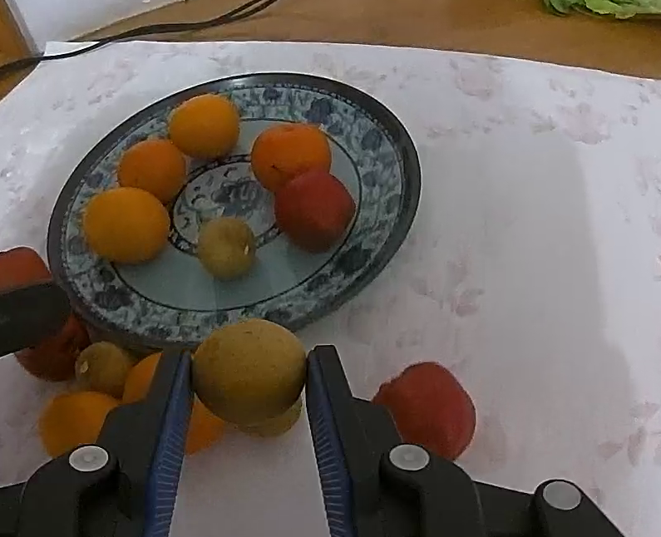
In this image, is the point at (320, 302) over 90 mm away from the camera? (yes/no) Yes
Could you estimate how far the point at (159, 170) is from the camera? I'd say 221 mm.
How much more depth does the point at (488, 20) have than the point at (593, 94)? Something like 75 mm.
How far off is the point at (264, 123) from whoever took this picture? It's 268 mm away.
Is the point at (431, 115) or the point at (51, 86) the nearer one? Going with the point at (431, 115).
What distance separates the point at (159, 170) from the point at (488, 20)? Roughly 270 mm in a straight line.
